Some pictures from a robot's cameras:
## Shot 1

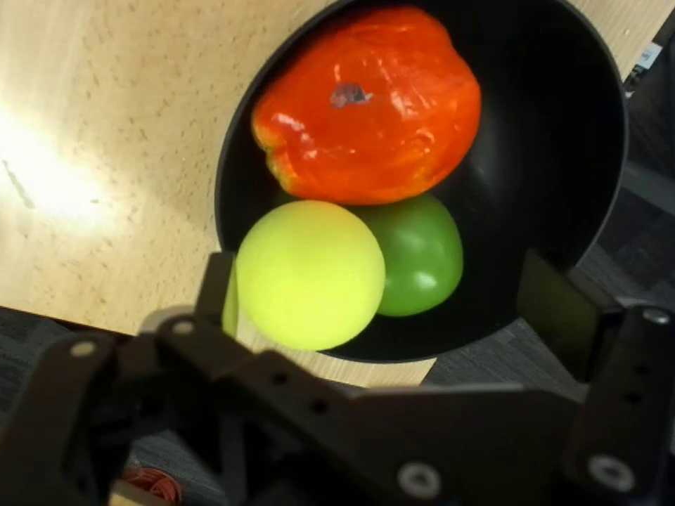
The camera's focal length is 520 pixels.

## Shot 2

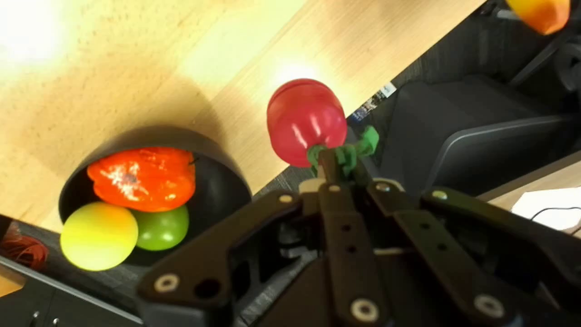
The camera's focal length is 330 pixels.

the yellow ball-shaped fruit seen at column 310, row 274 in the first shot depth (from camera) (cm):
18.4
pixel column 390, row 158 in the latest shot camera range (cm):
155.7
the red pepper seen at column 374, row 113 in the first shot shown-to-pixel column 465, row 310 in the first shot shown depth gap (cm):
8.4
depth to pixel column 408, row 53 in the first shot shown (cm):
18.3
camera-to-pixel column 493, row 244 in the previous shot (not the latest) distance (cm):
27.9
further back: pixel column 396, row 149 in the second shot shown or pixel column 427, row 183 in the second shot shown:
pixel column 396, row 149 in the second shot shown
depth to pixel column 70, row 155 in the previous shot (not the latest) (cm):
23.7
